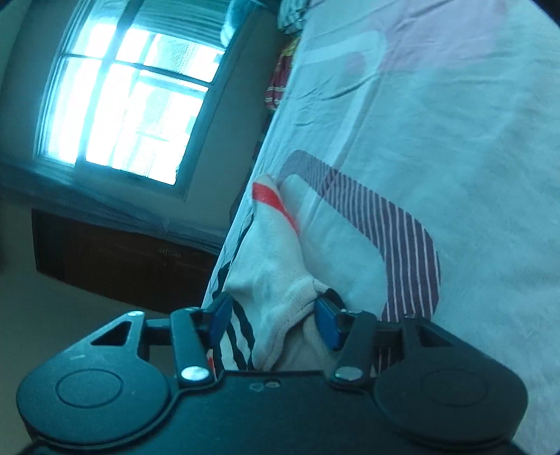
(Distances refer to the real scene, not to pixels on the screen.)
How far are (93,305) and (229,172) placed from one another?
1779 millimetres

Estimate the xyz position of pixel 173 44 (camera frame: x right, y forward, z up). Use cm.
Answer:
(-114.3, 216.9, 219.5)

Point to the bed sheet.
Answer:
[437, 139]

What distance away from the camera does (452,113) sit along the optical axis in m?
0.101

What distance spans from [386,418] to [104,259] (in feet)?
7.881

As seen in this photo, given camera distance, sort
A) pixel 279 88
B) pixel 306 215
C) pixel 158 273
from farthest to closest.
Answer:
1. pixel 158 273
2. pixel 279 88
3. pixel 306 215

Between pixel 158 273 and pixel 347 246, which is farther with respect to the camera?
pixel 158 273

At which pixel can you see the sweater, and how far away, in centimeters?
[276, 280], 17.2 centimeters

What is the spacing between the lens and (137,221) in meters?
1.717

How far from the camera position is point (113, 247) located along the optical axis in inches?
74.31

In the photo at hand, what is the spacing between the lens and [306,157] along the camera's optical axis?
9.83 inches

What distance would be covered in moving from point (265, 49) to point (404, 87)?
179.1 centimetres

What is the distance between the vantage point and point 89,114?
1.431 m

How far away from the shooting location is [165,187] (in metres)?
1.842

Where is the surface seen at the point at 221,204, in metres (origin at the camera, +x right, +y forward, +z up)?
(-0.409, 1.946, 0.264)

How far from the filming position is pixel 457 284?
0.095 m

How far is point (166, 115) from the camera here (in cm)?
169.3

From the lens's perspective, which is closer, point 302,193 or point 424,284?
point 424,284

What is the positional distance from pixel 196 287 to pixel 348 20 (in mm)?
2302
